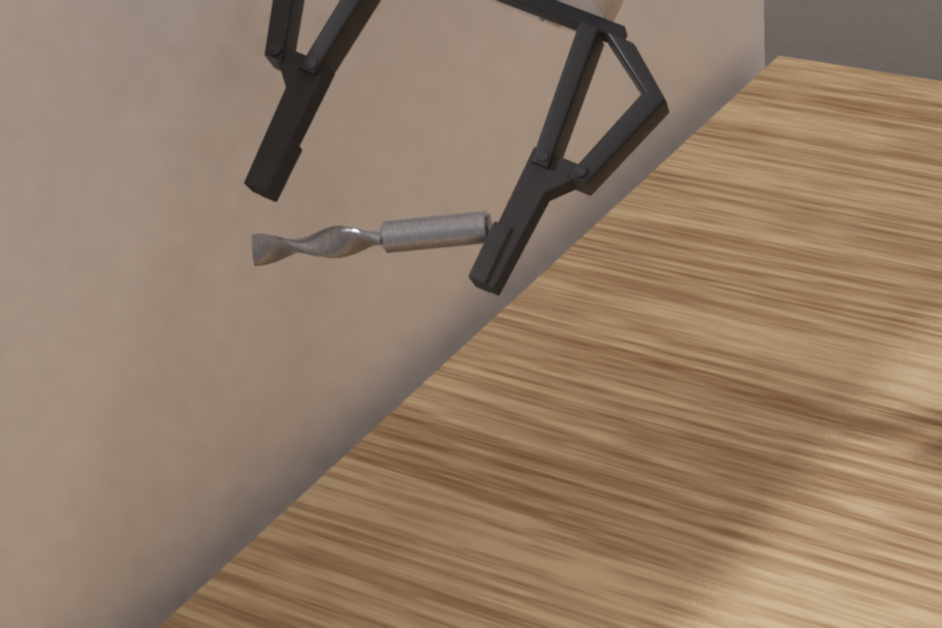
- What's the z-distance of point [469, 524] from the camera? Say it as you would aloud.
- eighty-five centimetres
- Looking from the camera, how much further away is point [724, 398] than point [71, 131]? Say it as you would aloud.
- eighteen centimetres
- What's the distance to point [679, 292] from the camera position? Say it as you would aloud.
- ninety-nine centimetres
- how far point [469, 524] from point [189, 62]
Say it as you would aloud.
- twenty-two centimetres
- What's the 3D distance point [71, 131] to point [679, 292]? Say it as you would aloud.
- thirty-seven centimetres
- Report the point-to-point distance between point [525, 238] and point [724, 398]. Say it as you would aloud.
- twenty-two centimetres
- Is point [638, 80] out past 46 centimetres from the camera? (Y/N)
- Y
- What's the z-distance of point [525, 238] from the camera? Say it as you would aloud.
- seventy-three centimetres
